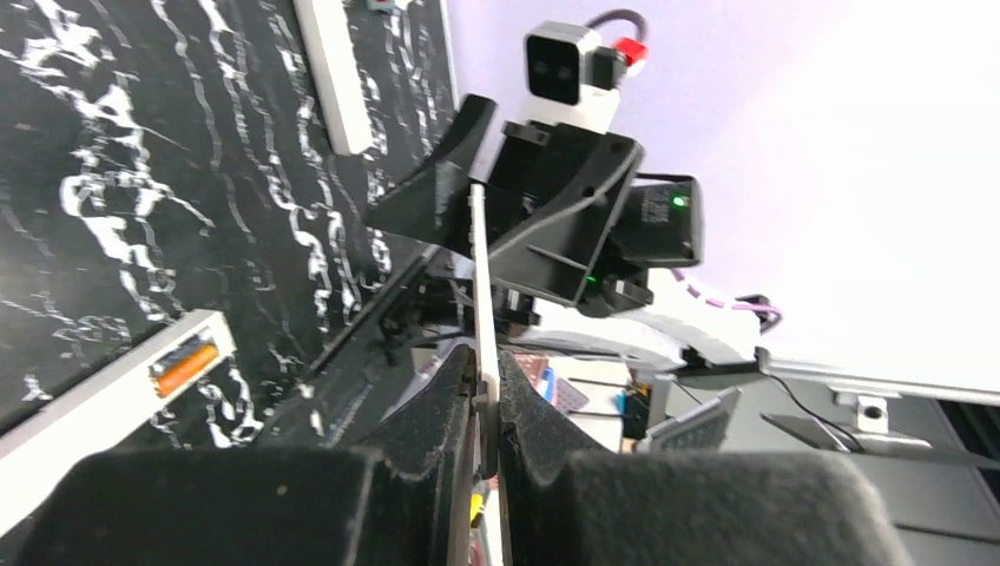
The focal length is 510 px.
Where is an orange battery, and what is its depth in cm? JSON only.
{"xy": [182, 372], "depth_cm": 29.6}
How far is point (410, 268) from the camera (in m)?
0.619
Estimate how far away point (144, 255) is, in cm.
29.3
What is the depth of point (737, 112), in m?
0.678
